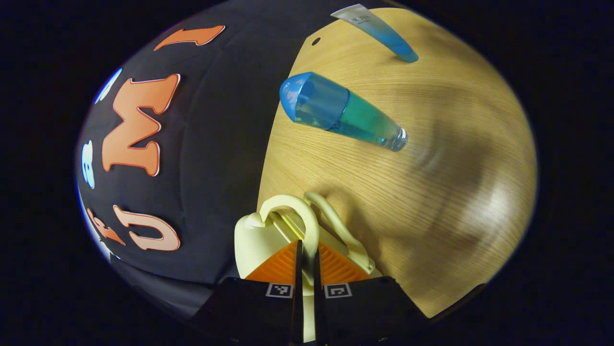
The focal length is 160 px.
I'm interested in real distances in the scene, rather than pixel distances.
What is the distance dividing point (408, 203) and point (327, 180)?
158 mm

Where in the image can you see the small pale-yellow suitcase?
(254, 230)

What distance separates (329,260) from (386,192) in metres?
0.13

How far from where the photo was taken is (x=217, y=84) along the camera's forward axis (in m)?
0.36

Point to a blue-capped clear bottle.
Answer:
[343,112]

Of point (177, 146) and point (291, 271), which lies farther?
point (177, 146)

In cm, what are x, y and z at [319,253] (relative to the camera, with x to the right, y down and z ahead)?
(1.1, 7.6, 11.5)

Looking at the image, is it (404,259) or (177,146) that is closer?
(404,259)

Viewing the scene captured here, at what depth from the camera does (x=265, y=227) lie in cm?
20.8

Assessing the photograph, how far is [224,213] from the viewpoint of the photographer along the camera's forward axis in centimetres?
57.7

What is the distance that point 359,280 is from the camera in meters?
0.07

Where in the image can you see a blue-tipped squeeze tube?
(378, 31)

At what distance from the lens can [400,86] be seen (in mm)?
153

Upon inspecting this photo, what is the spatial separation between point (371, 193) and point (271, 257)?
0.527ft

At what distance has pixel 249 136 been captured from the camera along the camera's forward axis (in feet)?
1.76

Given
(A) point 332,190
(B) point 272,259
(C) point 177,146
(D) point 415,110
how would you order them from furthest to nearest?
(C) point 177,146 > (A) point 332,190 > (D) point 415,110 > (B) point 272,259

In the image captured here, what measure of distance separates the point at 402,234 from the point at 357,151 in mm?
153

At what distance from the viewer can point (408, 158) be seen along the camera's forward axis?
0.515ft

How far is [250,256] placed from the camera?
161 millimetres

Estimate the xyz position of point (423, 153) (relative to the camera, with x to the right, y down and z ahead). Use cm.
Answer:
(13.7, -3.0, 14.0)
